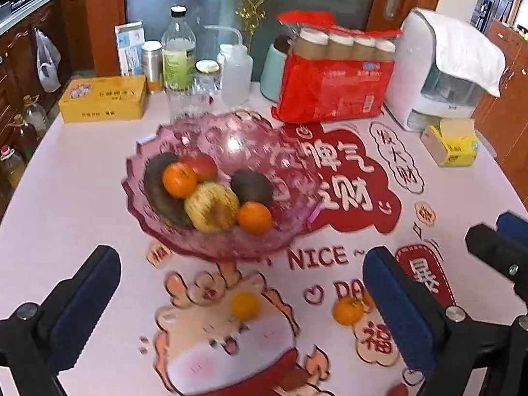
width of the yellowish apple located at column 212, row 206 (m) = 0.067
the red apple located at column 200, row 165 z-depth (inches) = 16.5
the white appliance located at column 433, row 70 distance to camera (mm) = 518
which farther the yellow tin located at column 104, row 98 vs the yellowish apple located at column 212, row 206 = yellow tin
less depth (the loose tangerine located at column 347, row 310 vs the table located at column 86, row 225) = loose tangerine
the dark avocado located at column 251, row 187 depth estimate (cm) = 41.1
